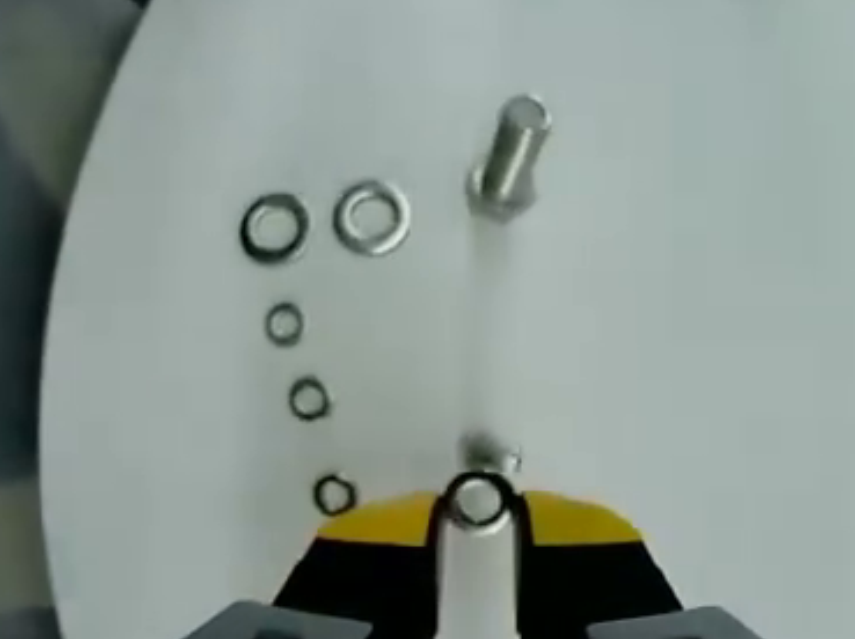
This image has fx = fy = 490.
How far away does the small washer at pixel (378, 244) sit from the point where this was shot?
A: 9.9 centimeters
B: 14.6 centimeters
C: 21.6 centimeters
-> C
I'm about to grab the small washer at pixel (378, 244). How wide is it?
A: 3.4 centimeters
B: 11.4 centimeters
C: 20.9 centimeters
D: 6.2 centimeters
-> A
